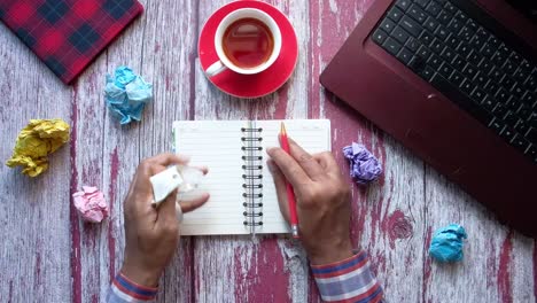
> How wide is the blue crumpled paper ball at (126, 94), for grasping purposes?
6.6 centimetres
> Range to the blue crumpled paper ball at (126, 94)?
112.2 centimetres
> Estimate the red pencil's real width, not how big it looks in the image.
0.8 centimetres
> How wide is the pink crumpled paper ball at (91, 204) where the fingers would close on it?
4.8 centimetres
